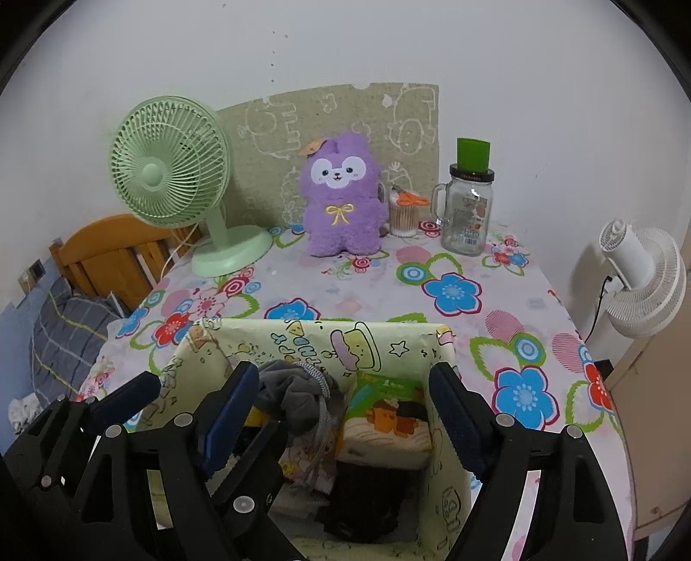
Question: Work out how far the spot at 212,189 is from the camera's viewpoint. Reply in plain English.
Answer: Approximately 13.0 inches.

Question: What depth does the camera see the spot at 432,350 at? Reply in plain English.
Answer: I'd estimate 6.8 inches.

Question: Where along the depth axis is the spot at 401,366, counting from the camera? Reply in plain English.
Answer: About 7.4 inches.

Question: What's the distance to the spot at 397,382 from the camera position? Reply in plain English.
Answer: Estimated at 7.2 inches.

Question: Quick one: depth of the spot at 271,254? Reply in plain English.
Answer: 18.3 inches or so.

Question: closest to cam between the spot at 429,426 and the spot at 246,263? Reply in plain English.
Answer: The spot at 429,426, by the look of it.

